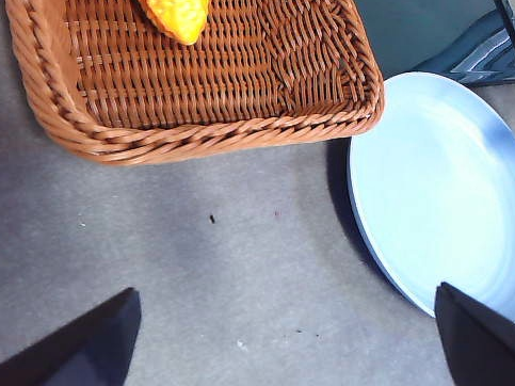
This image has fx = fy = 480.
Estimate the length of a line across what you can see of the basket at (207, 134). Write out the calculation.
True span ~ 19.8 cm
Edges: (12, 45), (370, 45)
Apparent span = 370 - 12 = 358 px
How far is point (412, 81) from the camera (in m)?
0.388
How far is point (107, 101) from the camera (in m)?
0.269
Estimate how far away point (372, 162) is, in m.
0.365
